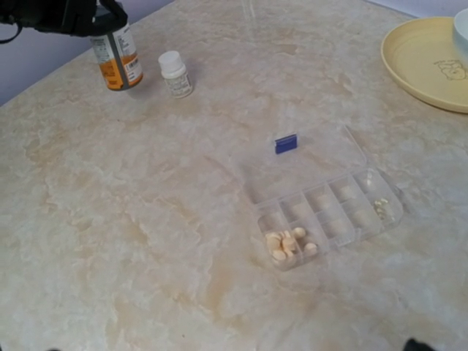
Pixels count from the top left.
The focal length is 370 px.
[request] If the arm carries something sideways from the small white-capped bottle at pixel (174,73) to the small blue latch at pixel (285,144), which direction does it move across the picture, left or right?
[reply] Right
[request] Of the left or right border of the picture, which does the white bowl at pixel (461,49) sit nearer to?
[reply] Right
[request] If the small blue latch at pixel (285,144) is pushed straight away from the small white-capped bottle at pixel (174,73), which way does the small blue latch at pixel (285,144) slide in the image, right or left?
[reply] Right
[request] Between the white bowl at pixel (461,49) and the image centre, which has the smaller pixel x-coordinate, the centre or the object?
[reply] The centre
